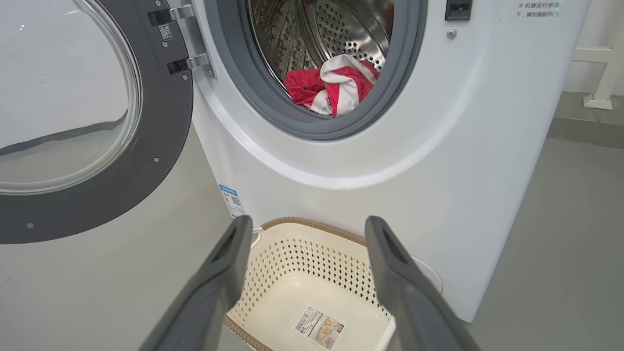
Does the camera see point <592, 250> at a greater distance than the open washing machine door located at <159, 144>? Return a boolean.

true

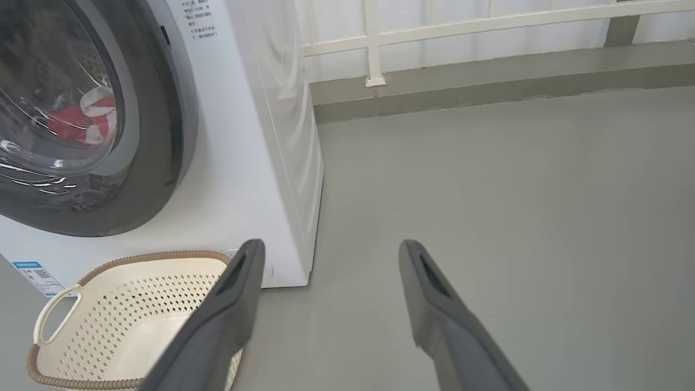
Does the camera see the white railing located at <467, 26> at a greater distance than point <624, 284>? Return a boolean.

true

